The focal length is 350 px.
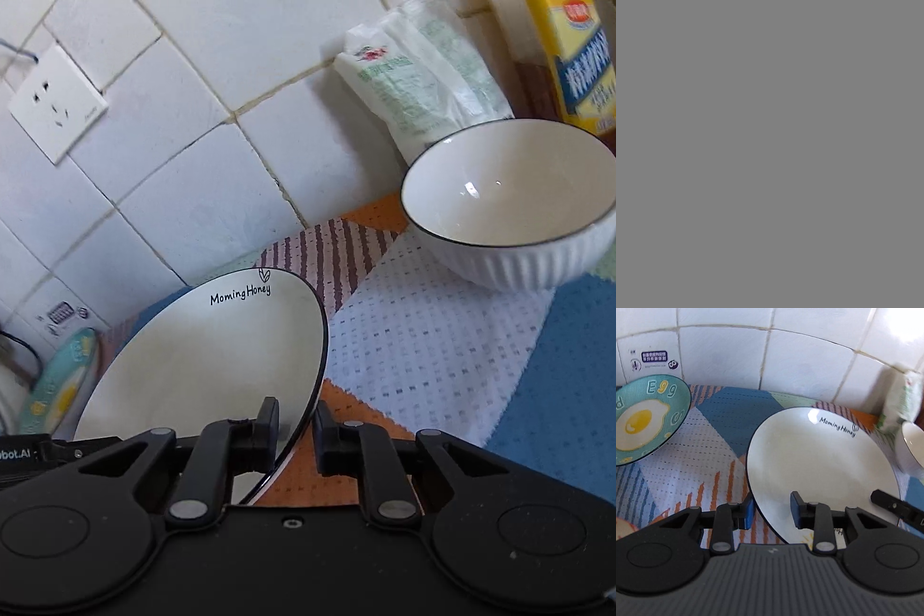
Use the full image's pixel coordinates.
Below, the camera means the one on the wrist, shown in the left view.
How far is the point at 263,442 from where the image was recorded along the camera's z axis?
92 mm

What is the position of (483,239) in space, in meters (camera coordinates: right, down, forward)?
(0.093, -0.037, 0.167)

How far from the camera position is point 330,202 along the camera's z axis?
29.2cm

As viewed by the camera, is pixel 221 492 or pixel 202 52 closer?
pixel 221 492

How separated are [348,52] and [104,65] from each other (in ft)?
0.631

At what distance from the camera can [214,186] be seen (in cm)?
28.4

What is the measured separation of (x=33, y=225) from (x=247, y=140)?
0.266 m

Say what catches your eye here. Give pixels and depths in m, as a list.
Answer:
- bowl [514,208]: 0.166 m

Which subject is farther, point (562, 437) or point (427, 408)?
point (427, 408)

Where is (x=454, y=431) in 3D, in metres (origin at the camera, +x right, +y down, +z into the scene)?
(0.062, 0.051, 0.132)

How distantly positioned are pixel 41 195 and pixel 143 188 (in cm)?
13.0

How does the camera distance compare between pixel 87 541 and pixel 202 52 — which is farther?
pixel 202 52

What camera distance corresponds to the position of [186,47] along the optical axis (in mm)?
198

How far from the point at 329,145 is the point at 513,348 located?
20.3cm

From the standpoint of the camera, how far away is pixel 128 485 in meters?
0.057

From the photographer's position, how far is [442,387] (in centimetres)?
14.9

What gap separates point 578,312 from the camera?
0.131 meters

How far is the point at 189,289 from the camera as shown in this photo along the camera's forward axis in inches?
13.84
